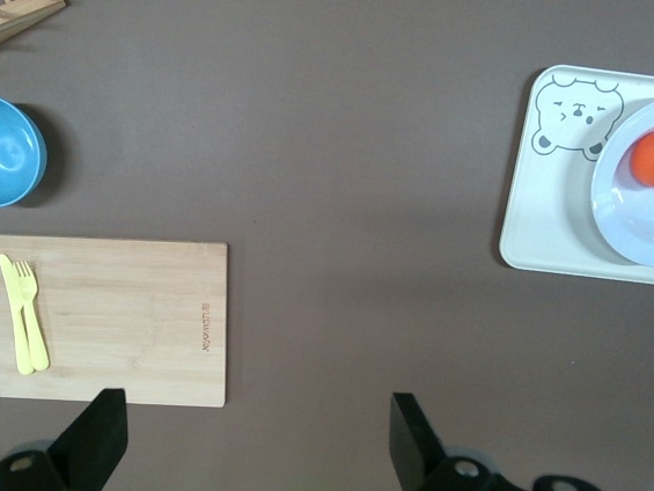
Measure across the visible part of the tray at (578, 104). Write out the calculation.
True size ≈ 26.9 cm
Edges: (575, 275), (598, 70)
Size in the image = √((598 - 575)² + (275 - 70)²) = 206 px
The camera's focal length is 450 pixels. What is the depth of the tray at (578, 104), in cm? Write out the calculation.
Depth = focal length · true size / size in the image = 450 · 26.9 / 206 = 58.8 cm
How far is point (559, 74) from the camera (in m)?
0.571
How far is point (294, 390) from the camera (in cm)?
65.2
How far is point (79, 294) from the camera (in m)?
0.612
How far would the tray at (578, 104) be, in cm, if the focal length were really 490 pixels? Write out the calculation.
Depth = focal length · true size / size in the image = 490 · 26.9 / 206 = 64.0 cm
